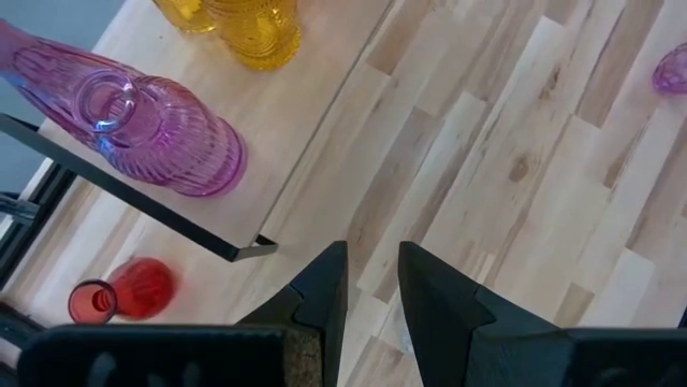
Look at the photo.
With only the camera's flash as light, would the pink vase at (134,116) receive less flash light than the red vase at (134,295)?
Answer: no
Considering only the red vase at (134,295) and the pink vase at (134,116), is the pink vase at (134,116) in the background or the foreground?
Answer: the foreground
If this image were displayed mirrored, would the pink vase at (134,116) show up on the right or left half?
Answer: right
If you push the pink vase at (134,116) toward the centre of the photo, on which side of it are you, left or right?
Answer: left
